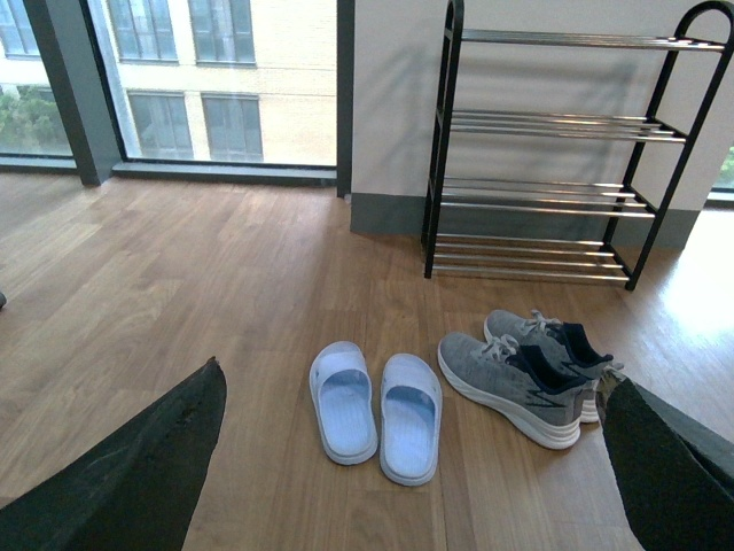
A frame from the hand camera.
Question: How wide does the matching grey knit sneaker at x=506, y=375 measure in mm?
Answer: 123 millimetres

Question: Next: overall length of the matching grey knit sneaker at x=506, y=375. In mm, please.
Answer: 253 millimetres

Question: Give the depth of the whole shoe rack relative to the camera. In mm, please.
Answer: 1210 millimetres

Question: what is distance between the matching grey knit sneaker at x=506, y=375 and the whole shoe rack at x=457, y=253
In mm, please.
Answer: 531 millimetres

